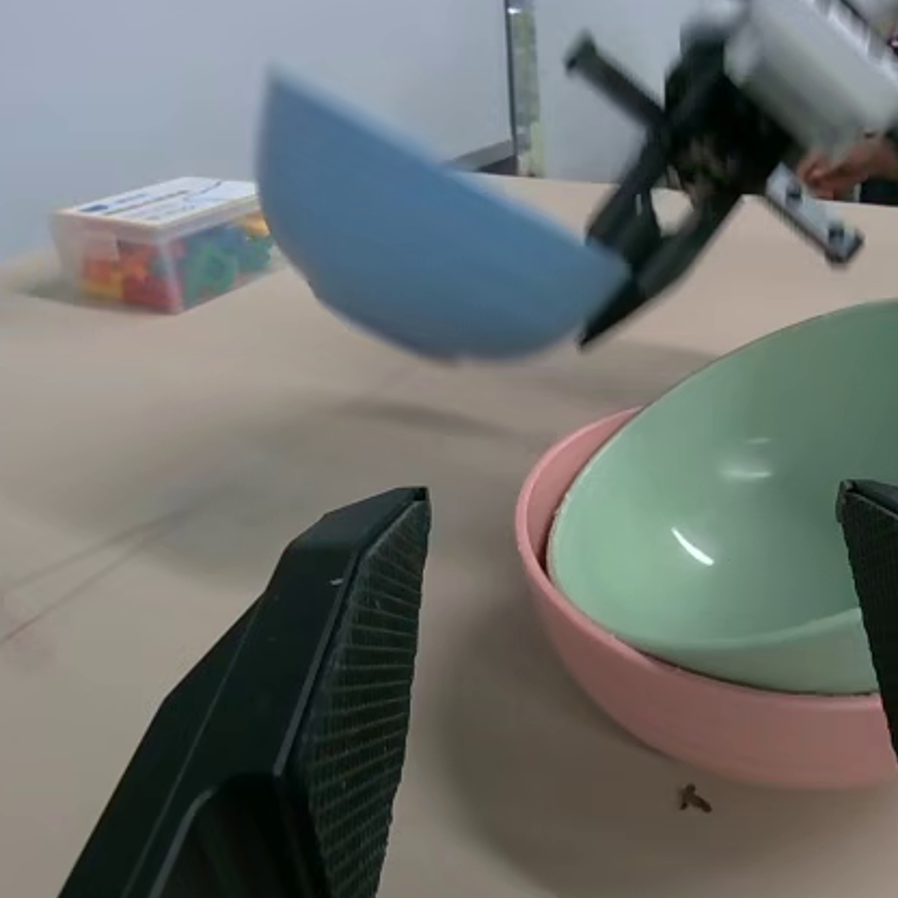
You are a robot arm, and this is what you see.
Input: What's the range from the camera to the pink bowl at [780, 739]?
A) 0.104 meters
B) 0.170 meters
Output: B) 0.170 meters
Input: The blue bowl at [516, 296] — real length?
A) 0.051 meters
B) 0.109 meters
Output: B) 0.109 meters
Input: How much distance separates the camera from the blue bowl at [516, 296]?
A) 0.261 meters
B) 0.058 meters
C) 0.123 meters
Output: A) 0.261 meters
Input: How far are the green bowl at [698, 545] and the pink bowl at [780, 739] from each other?
A) 0.028 meters
B) 0.106 meters
C) 0.044 meters
D) 0.068 meters
Output: B) 0.106 meters
